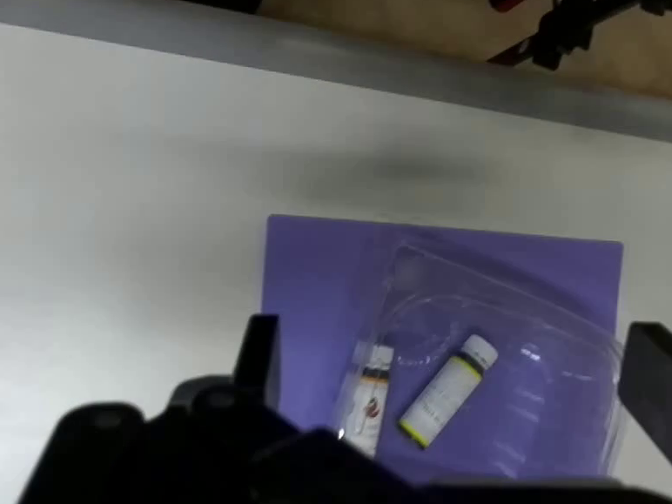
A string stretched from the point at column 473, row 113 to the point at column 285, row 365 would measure 20.8 centimeters.
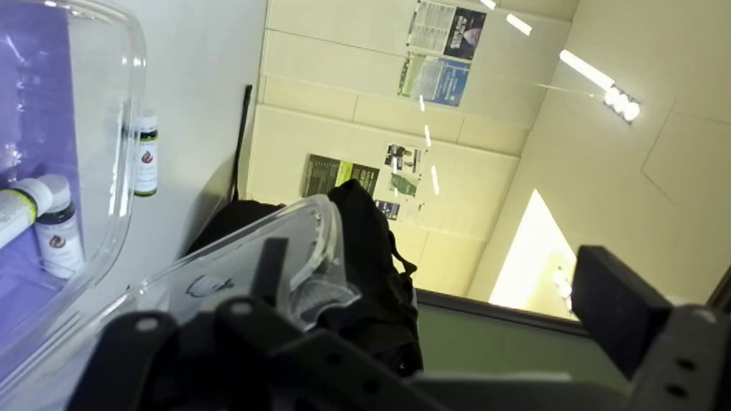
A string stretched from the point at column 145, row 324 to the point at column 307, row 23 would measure 472.5 centimeters.
